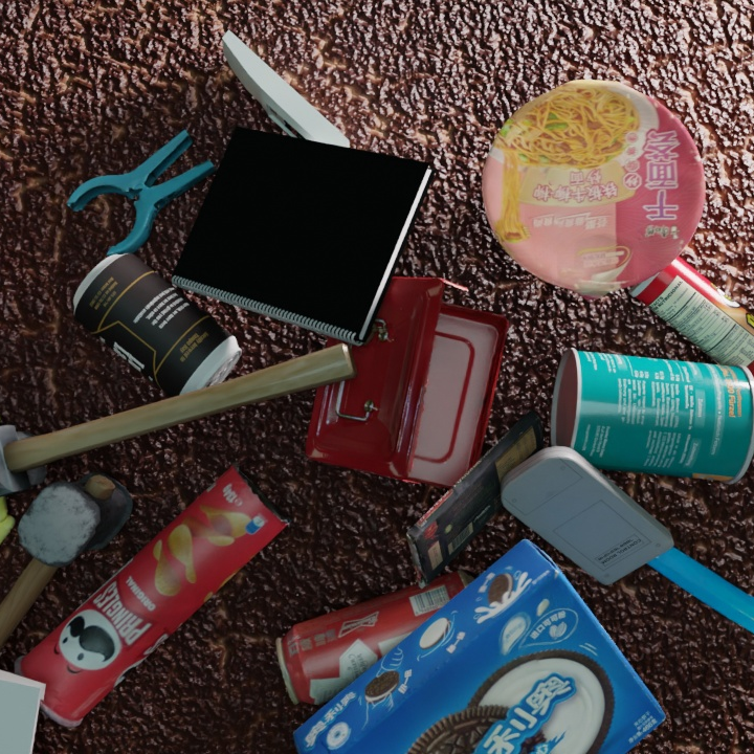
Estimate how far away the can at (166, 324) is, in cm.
79.3
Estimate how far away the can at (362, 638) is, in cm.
78.7
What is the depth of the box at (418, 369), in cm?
79.4
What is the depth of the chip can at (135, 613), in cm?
77.9
